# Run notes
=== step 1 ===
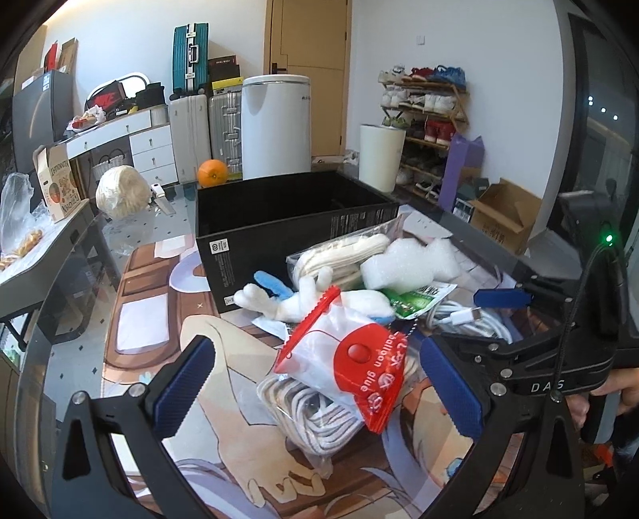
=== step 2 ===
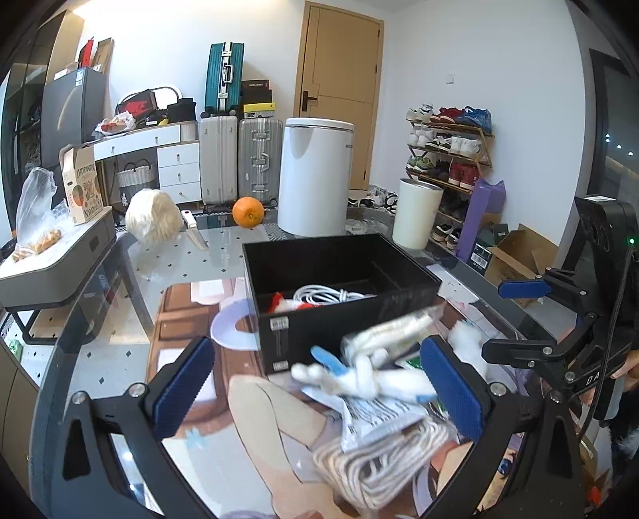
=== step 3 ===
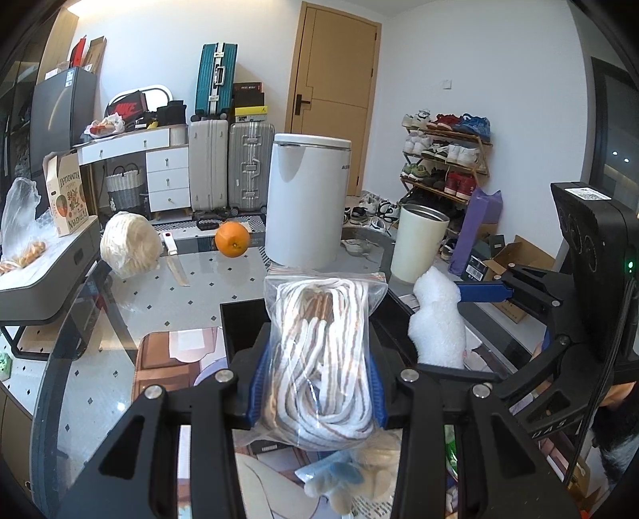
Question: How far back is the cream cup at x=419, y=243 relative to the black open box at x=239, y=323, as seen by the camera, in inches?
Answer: 5.8 inches

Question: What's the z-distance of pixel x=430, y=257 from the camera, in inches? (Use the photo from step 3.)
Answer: 14.9 inches

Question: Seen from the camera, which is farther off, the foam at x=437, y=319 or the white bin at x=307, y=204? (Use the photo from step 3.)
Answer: The white bin

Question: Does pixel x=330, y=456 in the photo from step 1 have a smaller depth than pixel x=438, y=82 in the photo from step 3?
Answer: Yes

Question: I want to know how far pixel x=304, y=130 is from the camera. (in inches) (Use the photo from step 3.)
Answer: 84.5 inches

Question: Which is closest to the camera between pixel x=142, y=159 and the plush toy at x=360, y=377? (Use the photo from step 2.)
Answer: The plush toy at x=360, y=377

